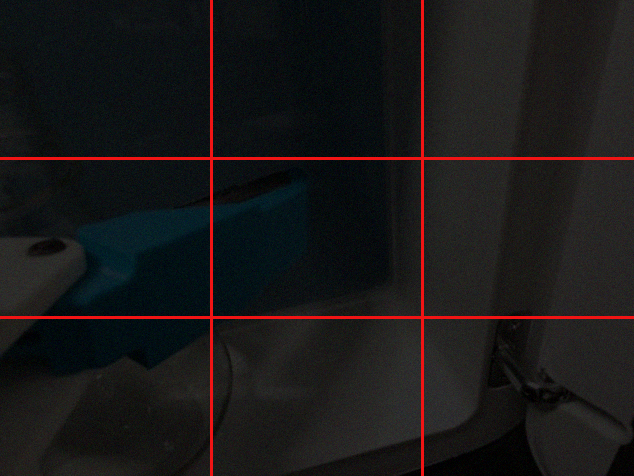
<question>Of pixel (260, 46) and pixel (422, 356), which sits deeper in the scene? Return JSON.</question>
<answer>{"result": "pixel (260, 46)"}</answer>
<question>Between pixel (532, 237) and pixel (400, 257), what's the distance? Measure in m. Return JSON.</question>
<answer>{"result_m": 0.090}</answer>
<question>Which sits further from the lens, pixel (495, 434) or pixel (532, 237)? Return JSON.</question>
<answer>{"result": "pixel (495, 434)"}</answer>
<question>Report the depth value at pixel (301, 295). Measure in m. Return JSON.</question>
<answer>{"result_m": 0.236}</answer>
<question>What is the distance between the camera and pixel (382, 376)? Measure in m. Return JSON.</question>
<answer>{"result_m": 0.187}</answer>
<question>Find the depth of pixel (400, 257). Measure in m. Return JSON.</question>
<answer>{"result_m": 0.211}</answer>
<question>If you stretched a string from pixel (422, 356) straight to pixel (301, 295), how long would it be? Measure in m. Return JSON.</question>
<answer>{"result_m": 0.074}</answer>
